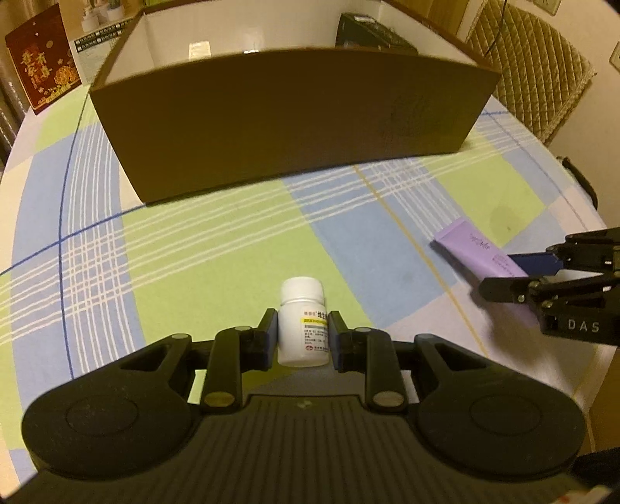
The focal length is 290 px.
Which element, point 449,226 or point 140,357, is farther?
point 449,226

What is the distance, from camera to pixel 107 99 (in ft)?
0.420

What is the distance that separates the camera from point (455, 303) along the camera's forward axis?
20.2cm

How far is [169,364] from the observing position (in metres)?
0.073

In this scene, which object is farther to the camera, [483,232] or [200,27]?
[200,27]

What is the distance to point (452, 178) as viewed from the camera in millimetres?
272

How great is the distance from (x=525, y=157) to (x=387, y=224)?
0.295 meters

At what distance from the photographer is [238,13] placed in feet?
0.919

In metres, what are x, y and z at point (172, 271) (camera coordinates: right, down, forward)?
(-0.097, 0.019, 0.197)

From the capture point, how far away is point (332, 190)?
0.813 feet

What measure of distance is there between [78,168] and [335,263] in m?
0.289

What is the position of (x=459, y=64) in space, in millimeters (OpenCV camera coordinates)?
(129, -150, 178)

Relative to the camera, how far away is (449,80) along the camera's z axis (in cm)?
19.2

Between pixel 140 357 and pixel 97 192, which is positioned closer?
pixel 140 357

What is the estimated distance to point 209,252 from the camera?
20.9 cm

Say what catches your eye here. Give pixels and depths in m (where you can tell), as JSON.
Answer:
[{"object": "red card", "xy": [38, 58]}, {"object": "brown open-topped box", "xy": [271, 116], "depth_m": 0.188}, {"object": "small white pill bottle", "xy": [302, 310], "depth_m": 0.142}, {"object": "tube", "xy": [473, 248], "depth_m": 0.196}, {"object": "quilted chair", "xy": [531, 66]}]

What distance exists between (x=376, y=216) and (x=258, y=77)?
14.5cm

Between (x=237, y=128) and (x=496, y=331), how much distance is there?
255 mm
